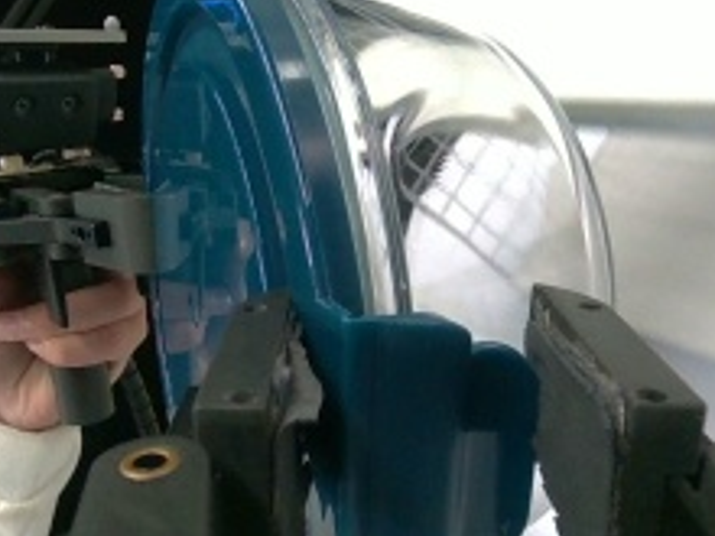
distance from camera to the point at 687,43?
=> Around 0.459 m
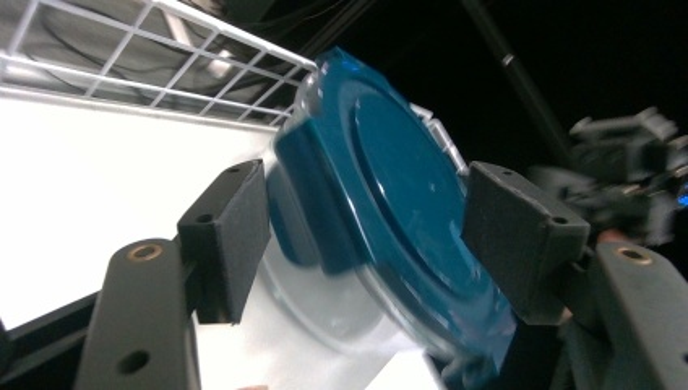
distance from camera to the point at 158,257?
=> Around 0.068 m
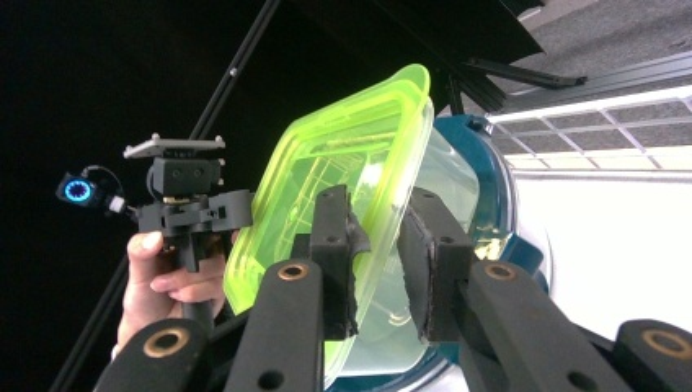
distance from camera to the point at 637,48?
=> Around 1.184 m
